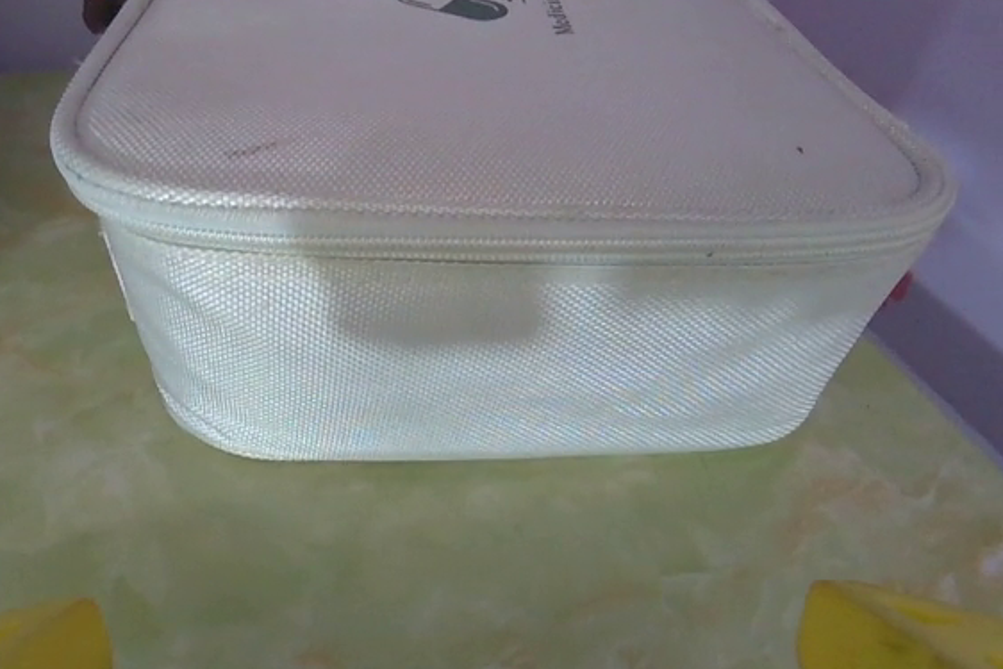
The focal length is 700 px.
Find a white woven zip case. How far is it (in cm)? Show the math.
Position in the image: (486, 334)
Endpoints: (72, 191), (953, 191)
Size in pixels = 953 - 72 = 881 px
Actual size ≈ 20.7 cm
Depth = focal length * actual size / size in pixels = 700 * 20.7 / 881 = 16.4 cm
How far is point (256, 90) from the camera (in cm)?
17.7
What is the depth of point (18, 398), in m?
0.219
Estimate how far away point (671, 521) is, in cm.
20.5
